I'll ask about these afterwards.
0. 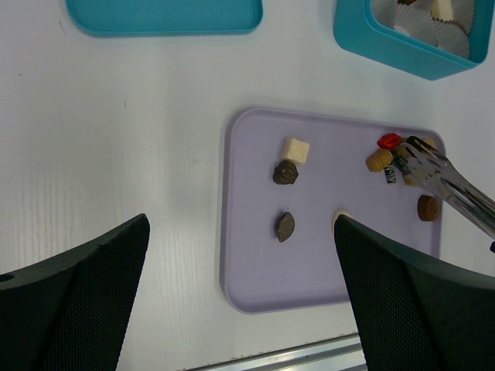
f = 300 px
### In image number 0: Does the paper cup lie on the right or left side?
Right

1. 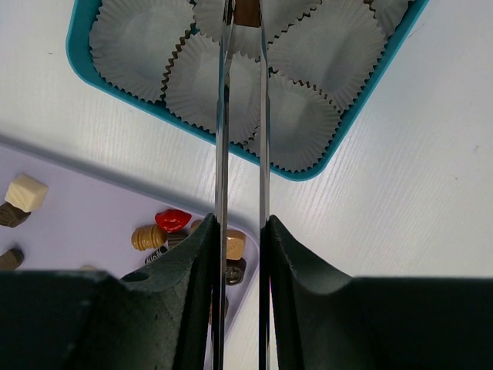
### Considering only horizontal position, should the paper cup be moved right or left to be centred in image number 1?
Right

